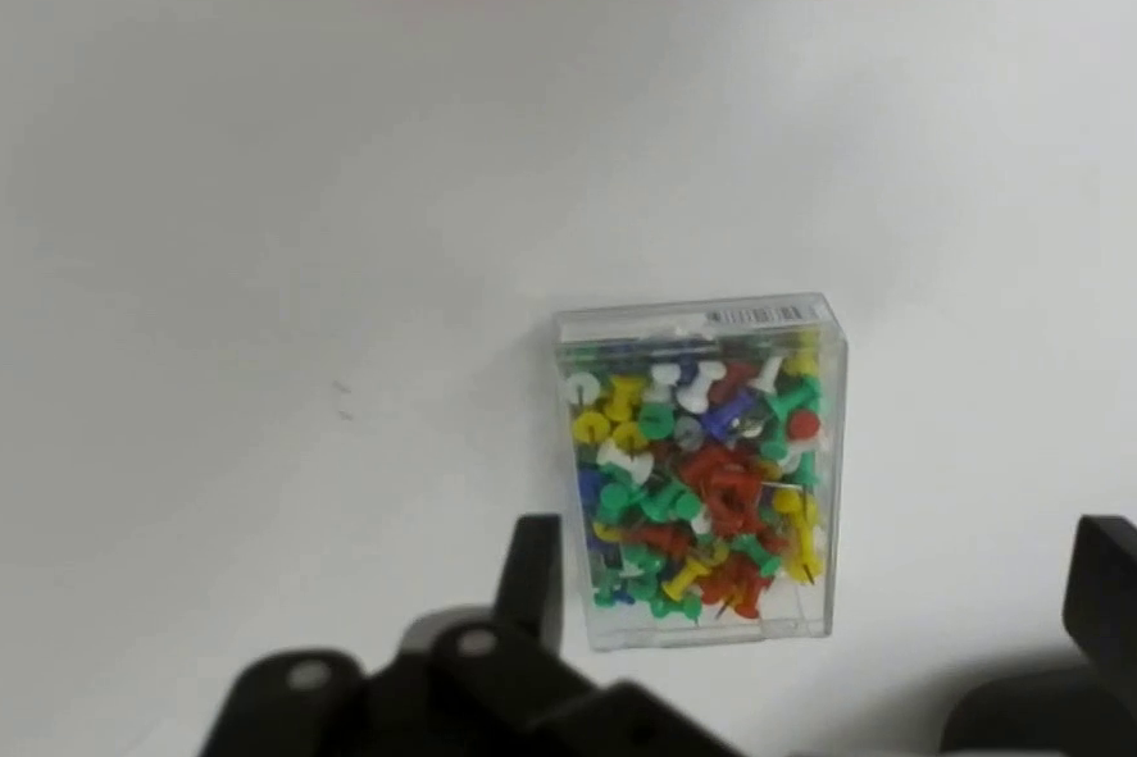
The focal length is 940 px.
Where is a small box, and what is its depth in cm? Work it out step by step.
Pixel: (704, 473)
Endpoints: (576, 482), (841, 463)
Size in the image = √((841 − 576)² + (482 − 463)²) = 266 px
Real size ≈ 6.6 cm
Distance from the camera = focal length × real size / size in the image = 940 × 6.6 / 266 = 23.3 cm
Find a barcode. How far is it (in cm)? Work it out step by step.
Pixel: (755, 318)
Endpoints: (706, 319), (809, 312)
Size in the image = √((809 − 706)² + (319 − 312)²) = 103 px
Real size ≈ 2.4 cm
Distance from the camera = focal length × real size / size in the image = 940 × 2.4 / 103 = 21.9 cm
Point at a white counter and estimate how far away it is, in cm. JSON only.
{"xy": [192, 301], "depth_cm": 22.7}
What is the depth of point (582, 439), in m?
0.227
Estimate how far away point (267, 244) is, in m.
0.220
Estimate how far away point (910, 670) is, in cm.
30.3
